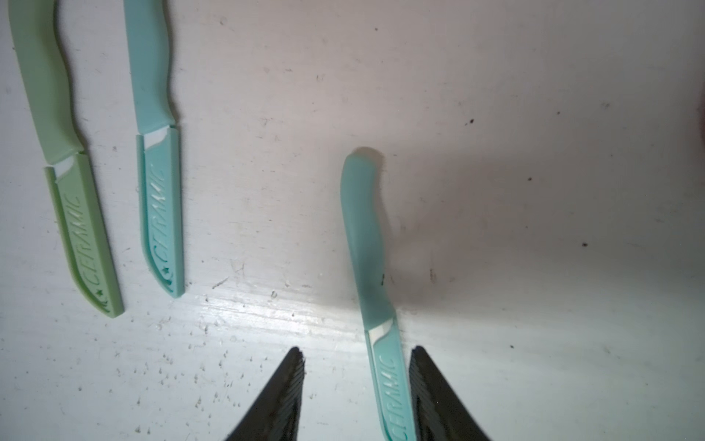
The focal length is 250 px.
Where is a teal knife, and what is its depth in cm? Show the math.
Location: (145, 20)
Edge pixels: (137, 149), (179, 146)
Span in pixels = √((179 - 137)² + (149 - 146)²) = 42 px
Physical span ≈ 2.2 cm
Distance = focal length · physical span / span in pixels = 250 · 2.2 / 42 = 13.1 cm
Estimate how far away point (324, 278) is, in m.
0.141
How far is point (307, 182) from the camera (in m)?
0.136
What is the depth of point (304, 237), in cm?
13.9
